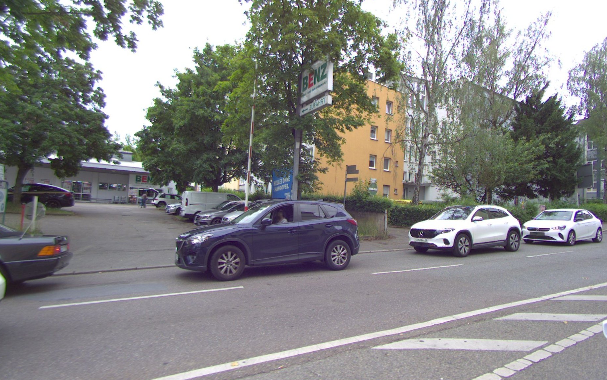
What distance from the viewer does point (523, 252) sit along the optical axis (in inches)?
419

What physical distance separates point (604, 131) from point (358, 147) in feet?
75.0

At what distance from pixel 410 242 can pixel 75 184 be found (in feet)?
161

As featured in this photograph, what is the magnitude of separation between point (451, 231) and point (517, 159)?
14409 mm

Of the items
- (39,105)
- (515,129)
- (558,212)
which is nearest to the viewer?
(558,212)

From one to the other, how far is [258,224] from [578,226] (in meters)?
14.1

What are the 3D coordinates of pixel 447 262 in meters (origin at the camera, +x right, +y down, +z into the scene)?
(3.99, 1.92, 8.94)

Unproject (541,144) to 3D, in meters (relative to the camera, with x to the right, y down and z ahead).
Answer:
(17.01, -3.13, 23.12)

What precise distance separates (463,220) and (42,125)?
20.6 m

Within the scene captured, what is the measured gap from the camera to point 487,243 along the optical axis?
35.8ft

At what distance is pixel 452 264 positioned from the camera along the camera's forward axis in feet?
27.8

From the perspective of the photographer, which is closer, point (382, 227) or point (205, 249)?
point (205, 249)

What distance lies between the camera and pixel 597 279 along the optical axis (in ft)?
20.8

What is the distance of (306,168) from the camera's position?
552 inches

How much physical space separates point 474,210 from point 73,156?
851 inches

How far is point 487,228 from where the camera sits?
10.9 metres

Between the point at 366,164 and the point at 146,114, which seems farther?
the point at 366,164

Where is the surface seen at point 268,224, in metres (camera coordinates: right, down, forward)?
(-0.74, 0.71, 6.88)

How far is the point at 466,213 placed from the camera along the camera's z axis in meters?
10.7

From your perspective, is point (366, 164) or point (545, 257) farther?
point (366, 164)

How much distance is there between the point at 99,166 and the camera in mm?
45451

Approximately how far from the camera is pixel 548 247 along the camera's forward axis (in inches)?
464

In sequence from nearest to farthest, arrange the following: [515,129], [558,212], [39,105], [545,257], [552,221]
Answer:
[545,257], [552,221], [558,212], [39,105], [515,129]
